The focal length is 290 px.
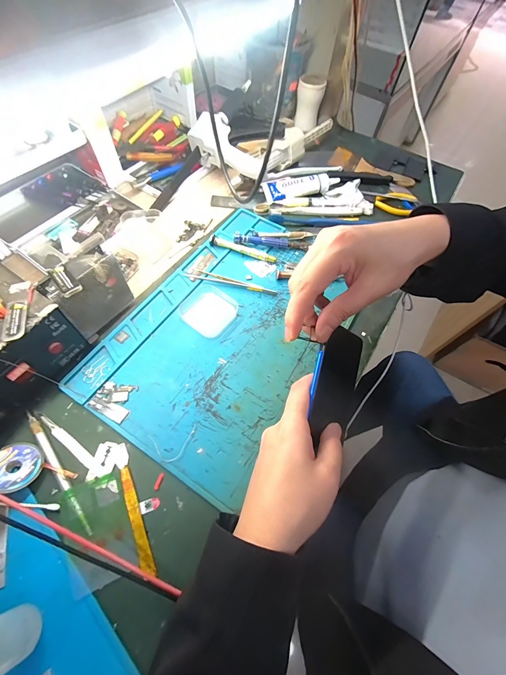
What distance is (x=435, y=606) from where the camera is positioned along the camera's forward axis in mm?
226

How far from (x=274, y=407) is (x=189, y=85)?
1.884 ft

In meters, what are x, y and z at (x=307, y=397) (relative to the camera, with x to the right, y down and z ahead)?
(0.047, 0.053, 0.252)

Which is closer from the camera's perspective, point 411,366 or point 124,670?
point 124,670

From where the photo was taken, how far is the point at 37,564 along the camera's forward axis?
24.6 centimetres

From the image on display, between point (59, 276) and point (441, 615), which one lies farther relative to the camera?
point (59, 276)

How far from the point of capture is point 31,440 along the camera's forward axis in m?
0.292

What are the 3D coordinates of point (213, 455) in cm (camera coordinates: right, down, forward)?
(-4.1, 12.2, 29.9)

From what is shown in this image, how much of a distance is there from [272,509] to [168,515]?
0.123m

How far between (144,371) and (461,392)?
130.8 centimetres

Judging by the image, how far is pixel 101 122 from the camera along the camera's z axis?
1.374 ft

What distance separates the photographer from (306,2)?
500 millimetres

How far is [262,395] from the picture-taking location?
0.332 meters

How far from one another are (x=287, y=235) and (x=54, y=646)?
503 millimetres

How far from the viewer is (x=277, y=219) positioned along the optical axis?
0.467 m

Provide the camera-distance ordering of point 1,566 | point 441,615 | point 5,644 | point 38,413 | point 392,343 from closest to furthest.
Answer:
point 5,644, point 441,615, point 1,566, point 38,413, point 392,343

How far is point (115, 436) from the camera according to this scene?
303mm

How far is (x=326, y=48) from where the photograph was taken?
21.65 inches

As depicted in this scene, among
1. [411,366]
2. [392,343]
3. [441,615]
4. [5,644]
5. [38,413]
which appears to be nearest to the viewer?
[5,644]

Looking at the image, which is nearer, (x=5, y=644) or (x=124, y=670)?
(x=5, y=644)

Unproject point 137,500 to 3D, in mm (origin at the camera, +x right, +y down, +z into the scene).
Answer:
(-111, 157, 276)

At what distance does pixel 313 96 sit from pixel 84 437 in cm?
70.1

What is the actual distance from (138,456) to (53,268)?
8.27 inches
